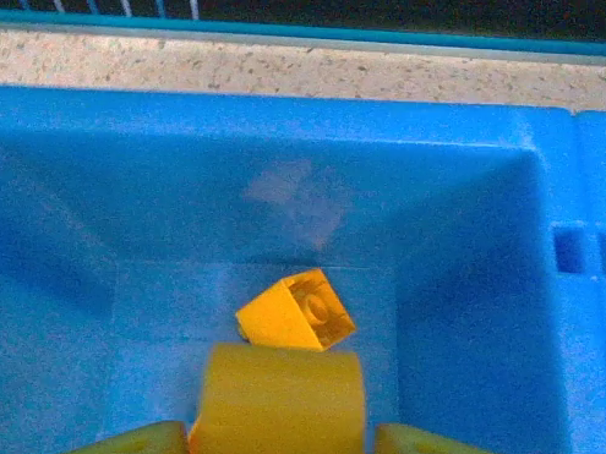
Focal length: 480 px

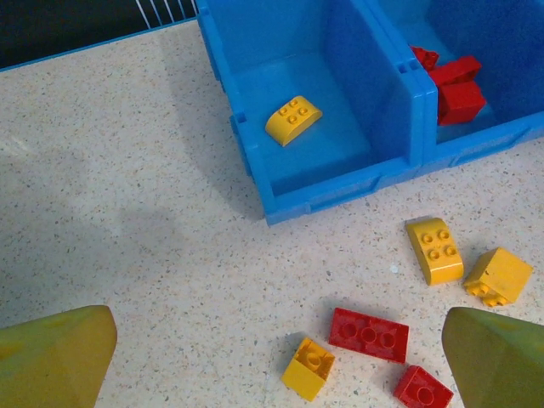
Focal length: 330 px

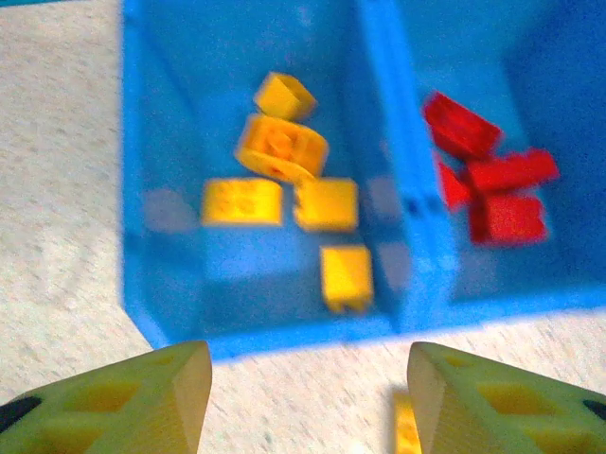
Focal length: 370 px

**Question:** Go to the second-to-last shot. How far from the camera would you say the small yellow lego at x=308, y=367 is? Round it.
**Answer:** 28 centimetres

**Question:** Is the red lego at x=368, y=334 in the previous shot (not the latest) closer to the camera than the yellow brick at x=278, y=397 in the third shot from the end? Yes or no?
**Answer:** no

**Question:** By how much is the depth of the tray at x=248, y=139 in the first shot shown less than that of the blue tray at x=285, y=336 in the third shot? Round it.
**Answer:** 11 centimetres

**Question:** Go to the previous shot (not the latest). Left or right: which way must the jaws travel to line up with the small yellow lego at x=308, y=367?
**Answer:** right

